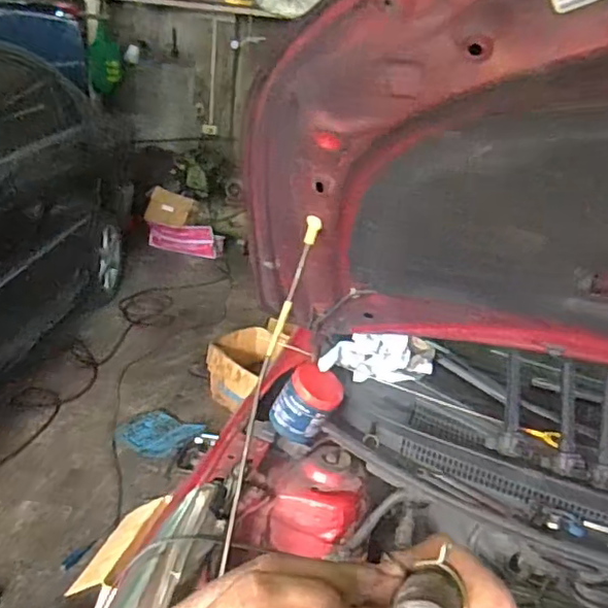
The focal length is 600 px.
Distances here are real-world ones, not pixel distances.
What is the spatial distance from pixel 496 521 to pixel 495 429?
151 millimetres

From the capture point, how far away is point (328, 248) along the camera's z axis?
2.770 ft

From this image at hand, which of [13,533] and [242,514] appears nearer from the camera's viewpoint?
[242,514]

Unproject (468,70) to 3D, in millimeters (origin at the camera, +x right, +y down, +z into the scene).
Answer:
(142, -202, 521)

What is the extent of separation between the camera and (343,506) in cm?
103.9

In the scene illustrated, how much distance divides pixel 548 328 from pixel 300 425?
0.435 meters

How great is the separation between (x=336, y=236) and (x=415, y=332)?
285 mm

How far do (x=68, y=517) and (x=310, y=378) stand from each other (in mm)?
1757

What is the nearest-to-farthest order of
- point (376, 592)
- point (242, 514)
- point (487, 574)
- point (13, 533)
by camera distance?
point (376, 592) → point (487, 574) → point (242, 514) → point (13, 533)

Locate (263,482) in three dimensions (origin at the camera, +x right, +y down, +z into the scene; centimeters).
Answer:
(-7.1, 31.1, 105.0)

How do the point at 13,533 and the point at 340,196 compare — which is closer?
the point at 340,196

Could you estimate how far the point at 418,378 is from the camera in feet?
3.680

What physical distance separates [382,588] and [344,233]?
631 millimetres

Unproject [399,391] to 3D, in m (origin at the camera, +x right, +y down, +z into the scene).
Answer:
(0.181, 0.165, 1.145)

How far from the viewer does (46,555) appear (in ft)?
7.315

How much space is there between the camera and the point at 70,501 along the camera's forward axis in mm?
2410

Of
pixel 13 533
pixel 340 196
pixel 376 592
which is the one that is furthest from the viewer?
pixel 13 533

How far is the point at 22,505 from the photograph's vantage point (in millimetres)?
2366

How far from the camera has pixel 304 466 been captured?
1.077 meters

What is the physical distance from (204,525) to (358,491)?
29.4cm

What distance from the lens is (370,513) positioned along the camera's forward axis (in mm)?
1053

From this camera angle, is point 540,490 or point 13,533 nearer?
point 540,490

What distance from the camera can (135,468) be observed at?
103.55 inches
